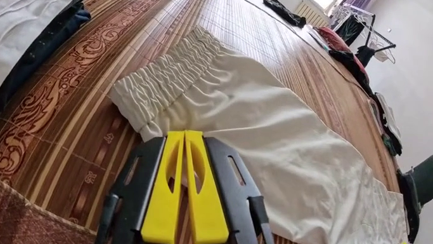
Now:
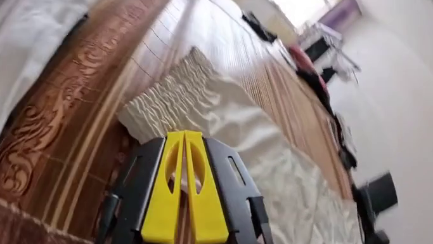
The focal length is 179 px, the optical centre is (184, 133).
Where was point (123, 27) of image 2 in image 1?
[126, 20]
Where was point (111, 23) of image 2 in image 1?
[114, 19]
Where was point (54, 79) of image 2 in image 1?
[57, 69]
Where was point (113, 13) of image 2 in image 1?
[117, 10]
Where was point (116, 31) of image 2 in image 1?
[118, 25]
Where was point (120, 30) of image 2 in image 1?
[122, 23]
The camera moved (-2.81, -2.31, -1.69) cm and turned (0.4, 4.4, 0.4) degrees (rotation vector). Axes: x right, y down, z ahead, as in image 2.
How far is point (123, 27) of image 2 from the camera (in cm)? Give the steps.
Match in image 1: (126, 20)
Lens distortion: too large to triangulate
Depth by eye ≈ 59.5 cm
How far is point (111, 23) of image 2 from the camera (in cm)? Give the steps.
Match in image 1: (114, 19)
Lens distortion: too large to triangulate
Depth by eye ≈ 56.9 cm
